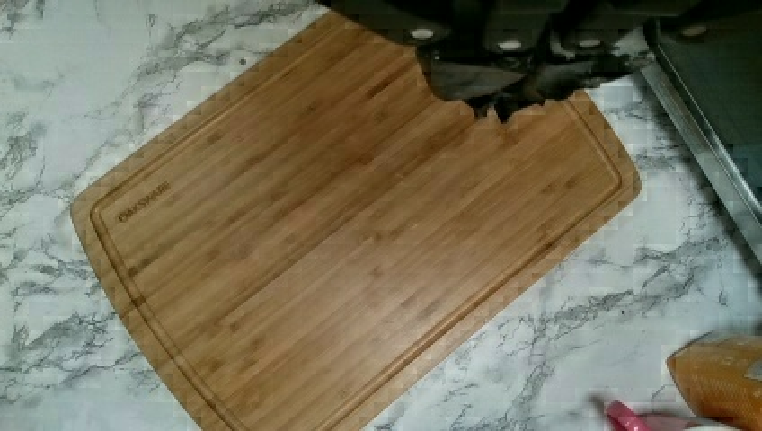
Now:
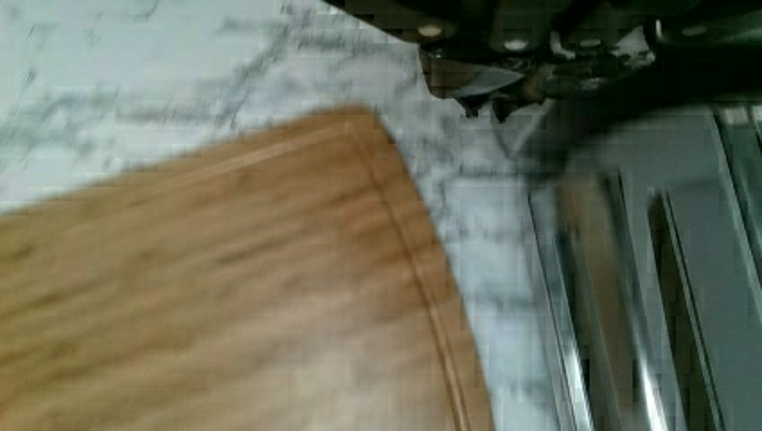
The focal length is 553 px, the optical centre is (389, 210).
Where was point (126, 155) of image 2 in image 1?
[255, 49]
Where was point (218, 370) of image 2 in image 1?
[400, 173]
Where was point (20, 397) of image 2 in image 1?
[258, 243]
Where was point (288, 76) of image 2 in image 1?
out of view
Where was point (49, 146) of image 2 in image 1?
[191, 63]
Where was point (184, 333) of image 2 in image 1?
[362, 155]
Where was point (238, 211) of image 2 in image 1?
[365, 55]
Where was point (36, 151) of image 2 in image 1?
[182, 70]
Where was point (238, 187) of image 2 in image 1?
[357, 39]
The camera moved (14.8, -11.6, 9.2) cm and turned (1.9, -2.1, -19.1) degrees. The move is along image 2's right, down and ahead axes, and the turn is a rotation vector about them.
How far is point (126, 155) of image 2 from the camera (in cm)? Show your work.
In image 1: (255, 49)
Lens distortion: small
Without the rotation = (255, 49) rotated by (-1.9, 2.1, 19.1) degrees = (333, 38)
Parallax in x = 333 - 126 = 207 px
Pixels from centre = 333 - 389 = -56 px
Depth = (focal length × move right - pixels from centre × move ahead) / parallax = (553 × 14.8 - (-56) × 9.2) / 207 = (8184.4 - (-515.2)) / 207 = 8699.6 / 207 = 42.0 cm
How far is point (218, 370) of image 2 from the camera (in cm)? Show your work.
In image 1: (400, 173)
Lens distortion: small
Without the rotation = (400, 173) rotated by (-1.9, 2.1, 19.1) degrees = (428, 200)
Parallax in x = 428 - 218 = 210 px
Pixels from centre = 428 - 389 = 39 px
Depth = (focal length × move right - pixels from centre × move ahead) / parallax = (553 × 14.8 - 39 × 9.2) / 210 = (8184.4 - 358.8) / 210 = 7825.6 / 210 = 37.3 cm
